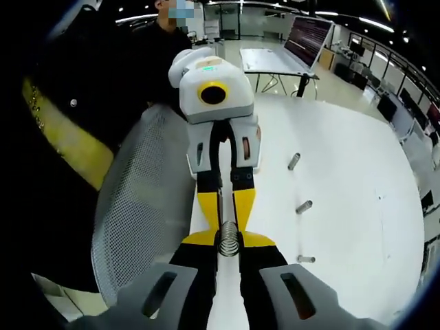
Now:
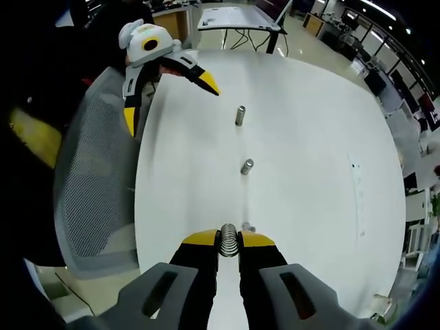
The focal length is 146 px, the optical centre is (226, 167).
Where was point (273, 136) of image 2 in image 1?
[319, 179]
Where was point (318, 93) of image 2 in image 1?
[347, 134]
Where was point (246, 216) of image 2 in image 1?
[301, 251]
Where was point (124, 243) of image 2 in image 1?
hidden
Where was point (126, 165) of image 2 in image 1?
[179, 201]
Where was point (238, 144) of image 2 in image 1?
[292, 187]
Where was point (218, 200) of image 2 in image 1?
[277, 238]
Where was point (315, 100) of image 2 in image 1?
[346, 142]
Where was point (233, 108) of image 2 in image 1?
[283, 154]
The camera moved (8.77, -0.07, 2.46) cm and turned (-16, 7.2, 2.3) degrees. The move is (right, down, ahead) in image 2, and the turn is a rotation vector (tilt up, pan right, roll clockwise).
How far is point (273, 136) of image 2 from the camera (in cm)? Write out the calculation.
Match in image 1: (319, 179)
Lens distortion: too large to triangulate
Depth ≈ 32.0 cm
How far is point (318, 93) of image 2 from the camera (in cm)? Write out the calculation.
Match in image 1: (347, 134)
Lens distortion: too large to triangulate
Depth ≈ 38.8 cm
